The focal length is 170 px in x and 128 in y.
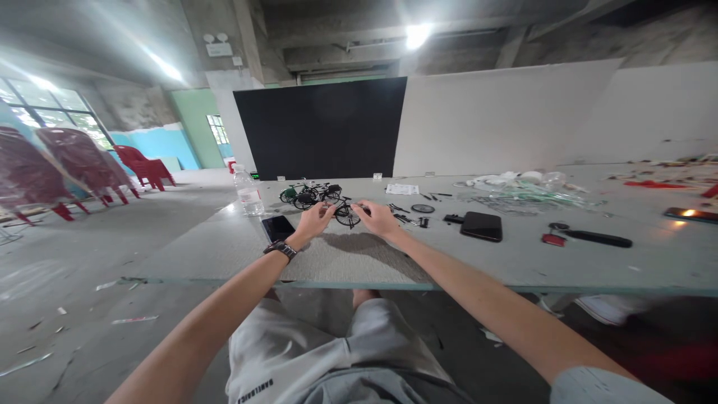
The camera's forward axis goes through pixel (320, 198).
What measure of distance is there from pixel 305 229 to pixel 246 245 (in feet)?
0.562

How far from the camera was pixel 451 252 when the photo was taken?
37.5 cm

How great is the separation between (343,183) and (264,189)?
0.414 metres

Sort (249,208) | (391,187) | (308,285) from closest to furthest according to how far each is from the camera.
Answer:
(308,285) → (249,208) → (391,187)

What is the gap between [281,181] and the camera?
1.046 m

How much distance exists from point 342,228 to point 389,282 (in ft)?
0.679

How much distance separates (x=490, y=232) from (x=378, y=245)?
0.292 meters

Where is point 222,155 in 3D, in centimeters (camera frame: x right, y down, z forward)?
(-320.3, -186.5, 569.9)

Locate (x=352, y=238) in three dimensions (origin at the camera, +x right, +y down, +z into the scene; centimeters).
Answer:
(8.1, 13.3, 43.9)

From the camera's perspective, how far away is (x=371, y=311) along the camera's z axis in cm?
52.1

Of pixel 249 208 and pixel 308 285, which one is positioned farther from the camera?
pixel 249 208

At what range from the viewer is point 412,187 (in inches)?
31.79

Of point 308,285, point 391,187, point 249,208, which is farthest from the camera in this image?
point 391,187

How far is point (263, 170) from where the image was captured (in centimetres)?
104.0

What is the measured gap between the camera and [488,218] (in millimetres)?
492

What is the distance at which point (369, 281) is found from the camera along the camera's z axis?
31.2 cm

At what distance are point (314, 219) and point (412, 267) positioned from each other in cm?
23.3

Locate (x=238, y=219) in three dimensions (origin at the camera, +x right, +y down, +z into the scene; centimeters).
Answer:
(-26.9, 9.1, 57.4)

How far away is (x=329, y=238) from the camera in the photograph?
1.461 feet

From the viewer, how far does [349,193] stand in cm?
75.7

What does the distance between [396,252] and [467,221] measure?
0.914 feet
